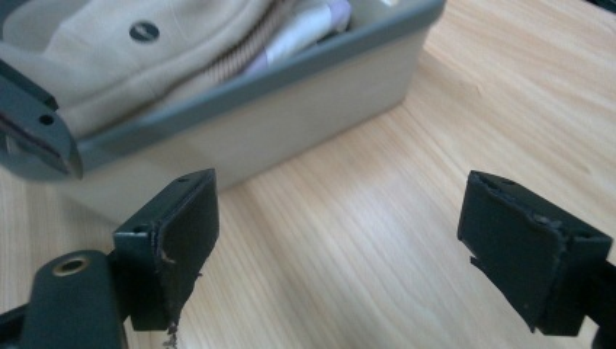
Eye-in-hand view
Camera distance of the spot at (x=118, y=213), in centimeters?

about 17.9cm

Please tell me whether the spot at (x=153, y=261) or the spot at (x=560, y=90) is farther from the camera.

the spot at (x=560, y=90)

Where along the depth axis is the spot at (x=503, y=255), counting from the camera, in centimeters?

about 7.8cm

Give me the difference in range between the spot at (x=256, y=204) and the spot at (x=175, y=208), the first being farther. Report lengths in centimeters.

about 14.2cm

What's the range from the camera to the spot at (x=583, y=256), in centimeters?

about 6.1cm

Please give distance of the spot at (x=118, y=213) from the spot at (x=256, y=204). Report lengths in centimeters.

about 8.1cm

Distance of the spot at (x=583, y=256) relative to the spot at (x=153, y=261), in centimeters?

about 8.4cm

